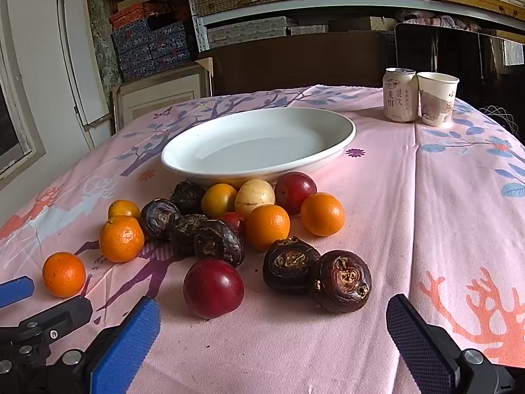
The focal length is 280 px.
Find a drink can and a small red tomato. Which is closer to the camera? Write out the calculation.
Drink can: at (399, 80), depth ≈ 39.2 cm
Small red tomato: at (212, 285), depth ≈ 17.0 cm
Depths: 17.0 < 39.2
Answer: small red tomato
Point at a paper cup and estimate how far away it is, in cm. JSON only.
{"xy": [437, 89], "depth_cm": 35.6}
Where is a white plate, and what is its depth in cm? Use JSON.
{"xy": [233, 149], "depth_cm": 39.9}
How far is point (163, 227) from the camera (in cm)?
25.4
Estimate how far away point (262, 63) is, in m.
1.172
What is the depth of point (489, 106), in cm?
91.4
